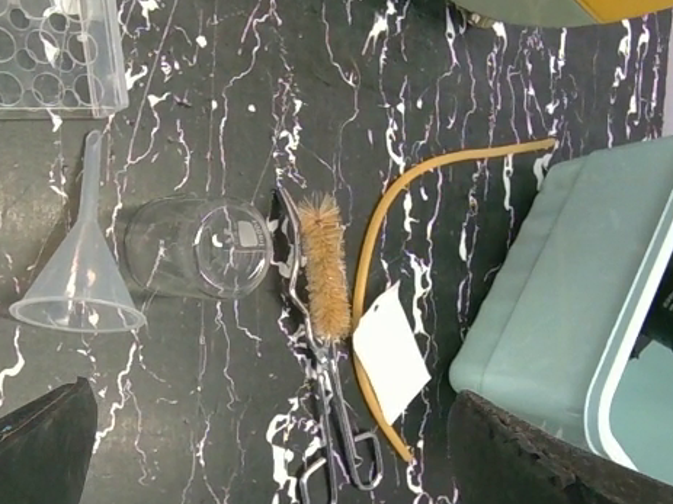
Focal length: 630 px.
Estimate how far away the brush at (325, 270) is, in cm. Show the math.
Real span ≈ 9.5 cm
Edges: (319, 197), (332, 343)
Span in the image = √((332 - 319)² + (343 - 197)²) = 147 px
Depth = focal length · real span / span in the image = 630 · 9.5 / 147 = 40.7 cm
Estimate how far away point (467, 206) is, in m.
0.521
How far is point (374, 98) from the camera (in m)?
0.449
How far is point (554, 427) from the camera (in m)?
0.427
